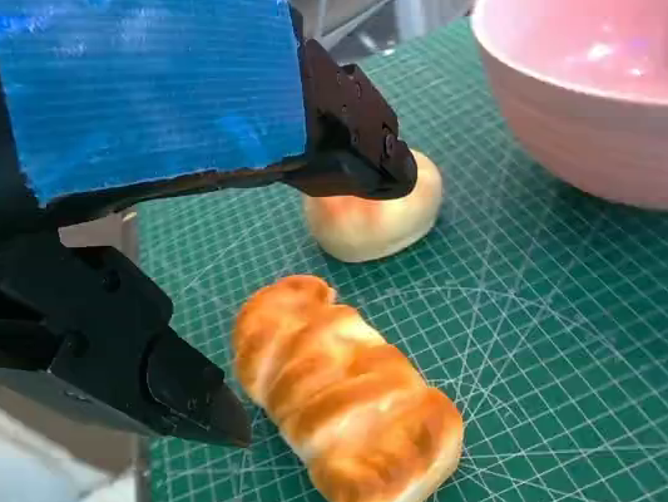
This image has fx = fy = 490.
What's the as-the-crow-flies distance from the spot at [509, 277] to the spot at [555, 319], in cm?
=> 3.1cm or so.
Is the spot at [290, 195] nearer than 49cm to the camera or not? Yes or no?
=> yes
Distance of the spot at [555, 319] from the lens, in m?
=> That's 0.232m.
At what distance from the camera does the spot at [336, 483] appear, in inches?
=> 6.7in.
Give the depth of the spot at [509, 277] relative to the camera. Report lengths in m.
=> Estimated at 0.252m.
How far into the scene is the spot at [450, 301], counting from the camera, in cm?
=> I'd say 25.1cm.
